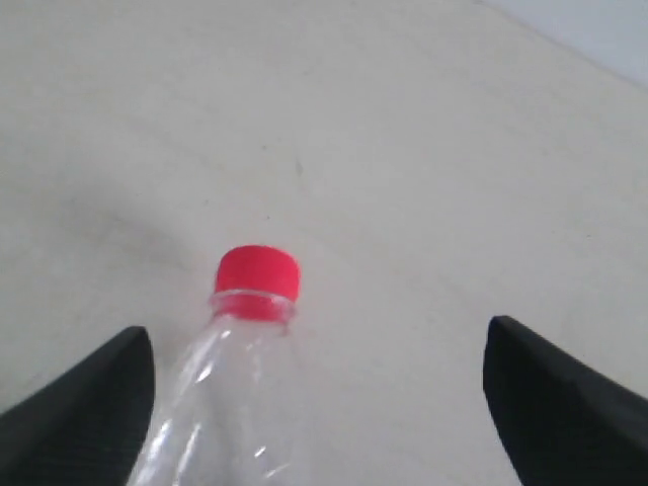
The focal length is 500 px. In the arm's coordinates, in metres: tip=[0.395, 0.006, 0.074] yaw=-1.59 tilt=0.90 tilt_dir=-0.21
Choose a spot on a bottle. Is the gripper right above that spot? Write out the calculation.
Bottle: at (228, 406)
Going straight down, the gripper lands at: (257, 415)
Error right in the picture ≈ -0.012 m
Error up in the picture ≈ 0.003 m
Picture right, in the arm's axes = (cos(yaw), sin(yaw)) = (cos(-1.59), sin(-1.59)) = (-0.019, -1.000)
Picture up, in the arm's axes = (-sin(yaw), cos(yaw)) = (1.000, -0.019)
Move = error right * picture right + error up * picture up = -0.012 * (-0.019, -1.000) + 0.003 * (1.000, -0.019) = (0.003, 0.012) m
New position = tip + move = (0.395, 0.006) + (0.003, 0.012) = (0.398, 0.018) m
Length of the move = sqrt(0.003^2 + 0.012^2) = 0.012 m
Lined up (within 0.02 m)? 0.012 < 0.02, so yes
